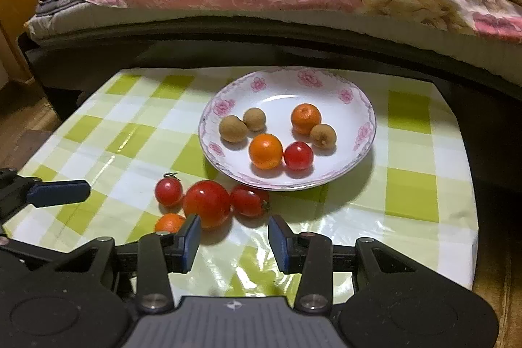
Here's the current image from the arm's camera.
**Question:** the red tomato near x=250, y=201 how wide
Use centimetres. Leave out the unit.
**Answer:** 3.3

**Question:** Find the depth of the red tomato near x=250, y=201. Use centimetres. Leave out the unit.
**Answer:** 22.0

**Question:** From where this photo was taken, how far away is the green-checked cloth near x=408, y=197 in centimetres? Leave out the unit.
**Answer:** 20.9

